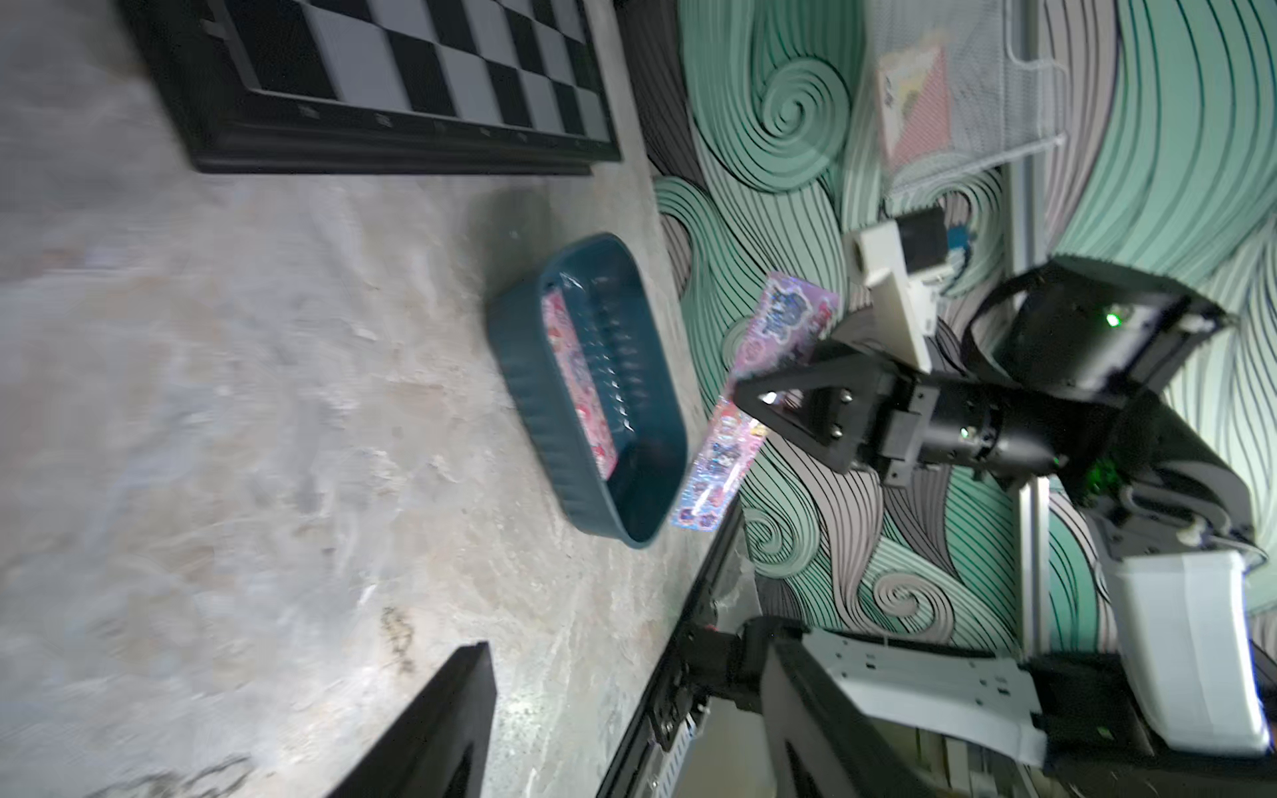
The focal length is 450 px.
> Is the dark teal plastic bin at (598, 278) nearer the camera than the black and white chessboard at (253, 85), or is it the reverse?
the black and white chessboard
